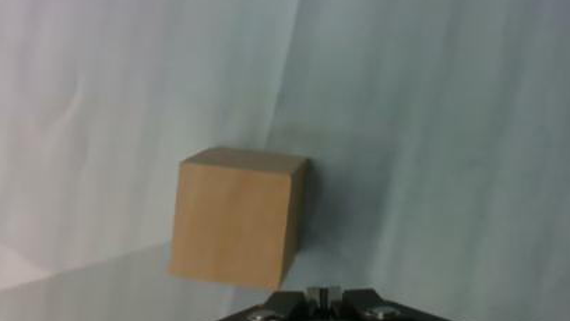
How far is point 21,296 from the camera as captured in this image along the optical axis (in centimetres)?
40.8

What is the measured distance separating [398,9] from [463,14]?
3.6 centimetres

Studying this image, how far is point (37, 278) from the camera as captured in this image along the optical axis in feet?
1.328

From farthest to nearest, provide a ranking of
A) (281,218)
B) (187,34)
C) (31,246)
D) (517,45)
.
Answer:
(31,246), (187,34), (517,45), (281,218)

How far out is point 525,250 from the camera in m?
0.362

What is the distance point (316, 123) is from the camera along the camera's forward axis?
0.368 m

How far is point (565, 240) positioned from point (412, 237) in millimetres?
88

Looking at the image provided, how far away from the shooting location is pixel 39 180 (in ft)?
1.296

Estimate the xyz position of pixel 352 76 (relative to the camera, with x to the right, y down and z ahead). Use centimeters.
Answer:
(3.9, -4.9, 36.1)

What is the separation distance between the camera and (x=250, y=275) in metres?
0.326

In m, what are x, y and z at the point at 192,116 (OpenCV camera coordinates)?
(-0.055, -0.026, 0.377)

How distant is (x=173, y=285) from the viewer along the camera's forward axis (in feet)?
1.293

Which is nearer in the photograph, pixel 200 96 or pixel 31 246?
pixel 200 96

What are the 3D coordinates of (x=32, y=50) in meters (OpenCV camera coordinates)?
(-0.148, -0.065, 0.383)

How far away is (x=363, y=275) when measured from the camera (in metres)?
0.377

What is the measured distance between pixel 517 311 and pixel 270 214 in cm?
16.4

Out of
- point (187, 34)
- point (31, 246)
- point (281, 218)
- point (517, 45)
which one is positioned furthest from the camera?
point (31, 246)

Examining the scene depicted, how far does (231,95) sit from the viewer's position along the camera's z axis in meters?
0.372

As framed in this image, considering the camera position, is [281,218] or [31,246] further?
[31,246]

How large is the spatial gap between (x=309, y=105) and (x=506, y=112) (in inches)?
4.47

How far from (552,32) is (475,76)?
49mm

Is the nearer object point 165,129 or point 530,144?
point 530,144

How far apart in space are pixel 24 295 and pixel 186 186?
0.155 m
